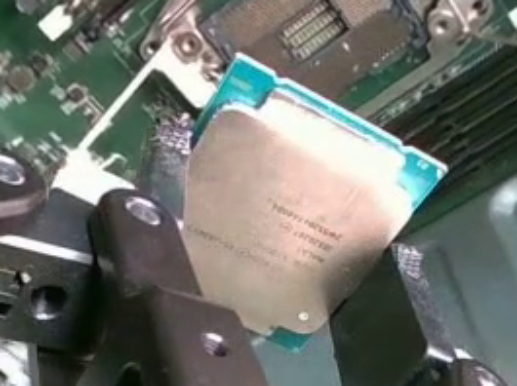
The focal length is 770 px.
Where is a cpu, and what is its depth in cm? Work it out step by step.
Position in the image: (307, 209)
Endpoints: (189, 159), (376, 262)
Size in the image = sqrt((376 - 189)^2 + (262 - 159)^2) = 213 px
Actual size: about 4.2 cm
Depth = focal length * actual size / size in the image = 770 * 4.2 / 213 = 15.2 cm
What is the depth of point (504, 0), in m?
0.253
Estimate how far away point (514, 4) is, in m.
0.254
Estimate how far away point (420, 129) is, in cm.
27.6
